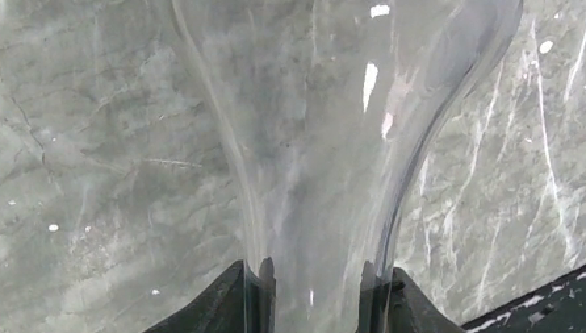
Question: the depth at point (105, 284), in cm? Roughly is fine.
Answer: About 22 cm.

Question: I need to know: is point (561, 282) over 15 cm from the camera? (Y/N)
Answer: Y.

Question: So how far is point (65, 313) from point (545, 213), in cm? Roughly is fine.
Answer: About 24 cm.

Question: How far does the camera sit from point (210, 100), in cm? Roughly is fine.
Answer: About 21 cm.

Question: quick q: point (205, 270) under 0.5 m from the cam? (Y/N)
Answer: Y.

